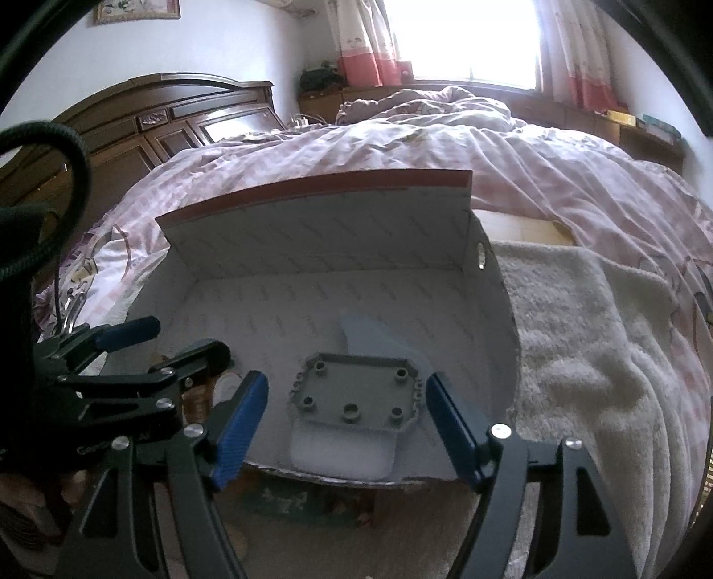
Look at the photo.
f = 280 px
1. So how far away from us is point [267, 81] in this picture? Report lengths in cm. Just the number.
139.2
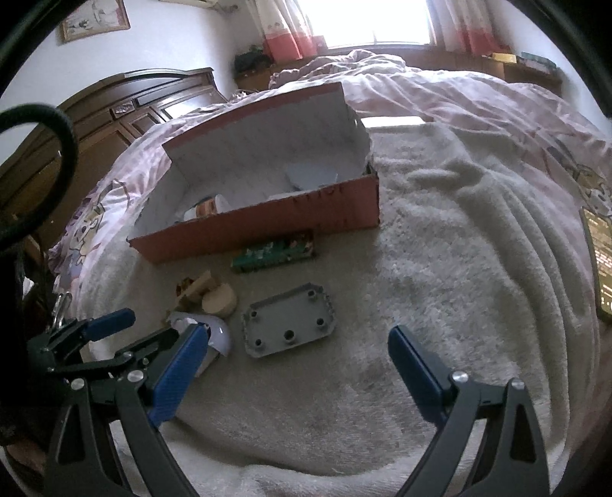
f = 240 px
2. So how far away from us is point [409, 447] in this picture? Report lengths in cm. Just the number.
9.1
